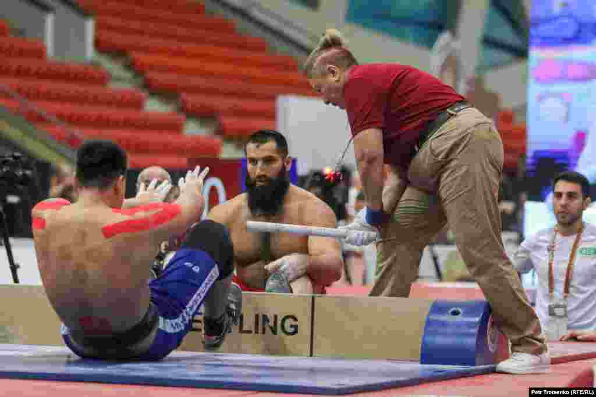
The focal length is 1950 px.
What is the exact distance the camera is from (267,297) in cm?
899

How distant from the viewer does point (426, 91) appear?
8102 millimetres

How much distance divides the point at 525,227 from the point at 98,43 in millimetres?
16163

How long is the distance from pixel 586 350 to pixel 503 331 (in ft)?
5.42

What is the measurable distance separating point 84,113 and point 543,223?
39.4ft

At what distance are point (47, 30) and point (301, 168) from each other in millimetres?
9299

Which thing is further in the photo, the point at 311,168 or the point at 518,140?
the point at 518,140

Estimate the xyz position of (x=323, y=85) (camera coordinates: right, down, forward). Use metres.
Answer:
(0.11, -0.48, 8.23)

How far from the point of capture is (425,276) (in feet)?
71.3

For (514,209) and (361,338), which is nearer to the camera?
(361,338)

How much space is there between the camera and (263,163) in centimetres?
1029

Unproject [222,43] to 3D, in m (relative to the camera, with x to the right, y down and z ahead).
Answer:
(-1.44, -2.96, 37.10)

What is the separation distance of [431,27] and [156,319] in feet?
120

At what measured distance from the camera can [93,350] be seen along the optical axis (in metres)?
7.48

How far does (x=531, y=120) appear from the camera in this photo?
61.0 feet

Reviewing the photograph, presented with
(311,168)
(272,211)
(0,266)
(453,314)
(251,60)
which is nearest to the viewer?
(453,314)

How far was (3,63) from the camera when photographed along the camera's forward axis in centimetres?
2737

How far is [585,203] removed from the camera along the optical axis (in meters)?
11.5

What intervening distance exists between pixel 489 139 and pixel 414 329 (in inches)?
39.7

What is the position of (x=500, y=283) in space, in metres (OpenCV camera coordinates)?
(0.81, 0.34, 7.74)

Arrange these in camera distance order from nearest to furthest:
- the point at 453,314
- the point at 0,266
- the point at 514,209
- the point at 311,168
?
the point at 453,314
the point at 0,266
the point at 311,168
the point at 514,209

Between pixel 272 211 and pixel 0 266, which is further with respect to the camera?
pixel 0 266

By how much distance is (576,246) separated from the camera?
11.4 meters
